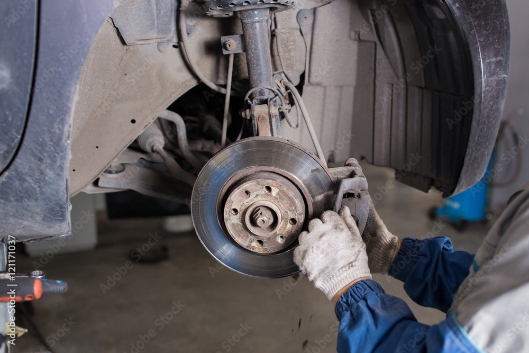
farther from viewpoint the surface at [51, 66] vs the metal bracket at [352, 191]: The metal bracket at [352, 191]
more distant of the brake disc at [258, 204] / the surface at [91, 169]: The surface at [91, 169]
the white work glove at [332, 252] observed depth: 89.6cm
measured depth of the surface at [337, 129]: 132.3cm
